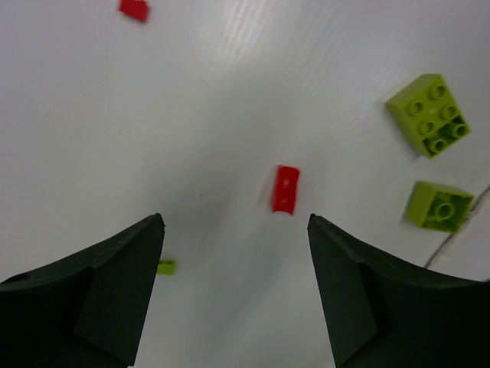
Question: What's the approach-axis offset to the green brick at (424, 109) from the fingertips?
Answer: 3.1 inches

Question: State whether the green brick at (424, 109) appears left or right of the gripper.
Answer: right

